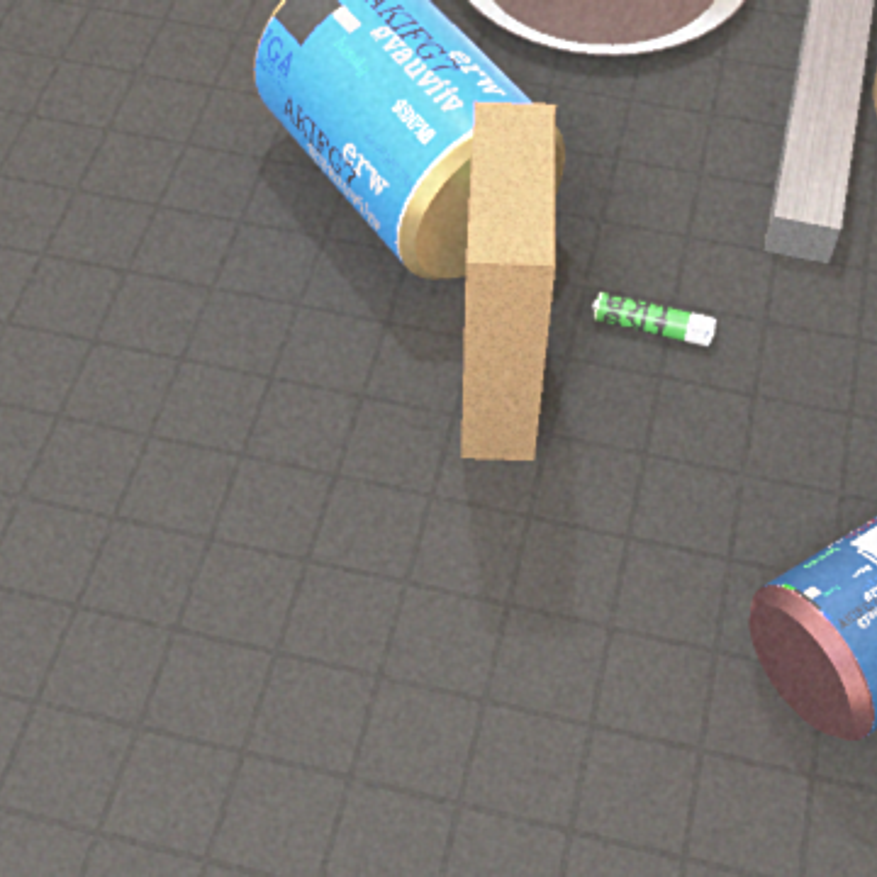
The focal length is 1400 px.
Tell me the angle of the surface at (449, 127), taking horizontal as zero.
Roughly 15 degrees.
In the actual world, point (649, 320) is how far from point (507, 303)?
Roughly 11 cm.
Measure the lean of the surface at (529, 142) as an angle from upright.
Roughly 90 degrees.
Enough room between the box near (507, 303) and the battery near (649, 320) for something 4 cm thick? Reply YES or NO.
NO.
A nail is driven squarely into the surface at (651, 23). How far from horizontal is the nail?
Roughly 90 degrees.
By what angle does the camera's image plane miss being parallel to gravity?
Roughly 57 degrees.
